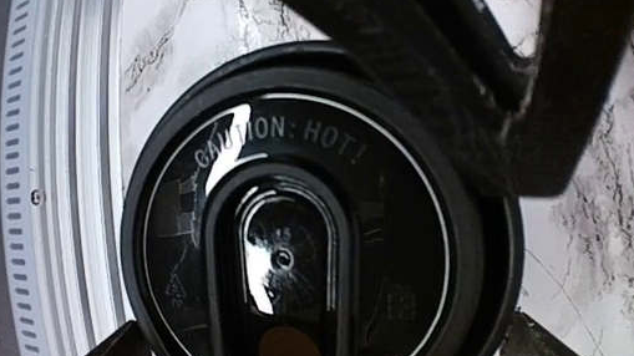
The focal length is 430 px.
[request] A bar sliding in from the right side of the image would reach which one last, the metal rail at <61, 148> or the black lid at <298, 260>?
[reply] the metal rail
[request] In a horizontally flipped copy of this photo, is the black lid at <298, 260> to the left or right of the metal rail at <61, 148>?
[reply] left
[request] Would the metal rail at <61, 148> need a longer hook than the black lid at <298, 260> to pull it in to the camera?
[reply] yes
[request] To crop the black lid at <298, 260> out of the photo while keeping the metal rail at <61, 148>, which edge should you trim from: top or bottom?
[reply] bottom
